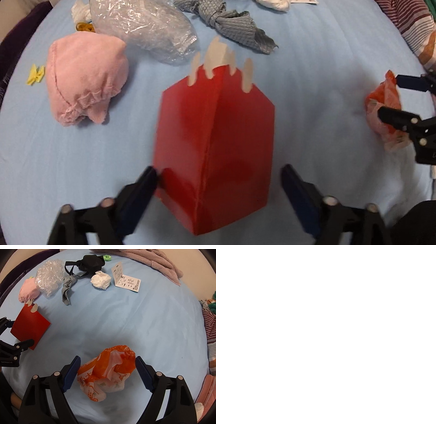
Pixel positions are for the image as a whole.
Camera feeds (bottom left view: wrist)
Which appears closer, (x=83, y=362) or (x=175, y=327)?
(x=83, y=362)

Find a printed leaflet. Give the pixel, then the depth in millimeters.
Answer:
(127, 279), 224 millimeters

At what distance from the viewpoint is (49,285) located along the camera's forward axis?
0.527 feet

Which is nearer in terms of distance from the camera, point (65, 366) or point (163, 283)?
point (65, 366)

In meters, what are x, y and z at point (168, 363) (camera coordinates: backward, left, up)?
(-0.157, -0.148, -0.067)

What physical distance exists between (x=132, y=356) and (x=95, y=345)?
0.247ft

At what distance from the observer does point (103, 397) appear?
0.302 ft

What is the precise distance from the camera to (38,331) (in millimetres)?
138

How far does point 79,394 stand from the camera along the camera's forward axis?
0.125m

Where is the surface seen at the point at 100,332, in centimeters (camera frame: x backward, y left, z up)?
(-16.5, 1.5, 0.6)

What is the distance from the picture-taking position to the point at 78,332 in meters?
0.162

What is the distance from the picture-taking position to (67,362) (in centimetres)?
14.3

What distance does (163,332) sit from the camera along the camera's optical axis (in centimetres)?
17.9

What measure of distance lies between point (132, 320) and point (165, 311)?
0.415ft

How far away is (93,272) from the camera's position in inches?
7.67

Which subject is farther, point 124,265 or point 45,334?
point 124,265

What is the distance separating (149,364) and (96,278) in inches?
9.68

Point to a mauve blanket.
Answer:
[148, 261]

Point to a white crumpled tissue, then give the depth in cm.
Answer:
(101, 281), 18.3 cm

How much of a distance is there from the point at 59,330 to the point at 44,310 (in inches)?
3.46
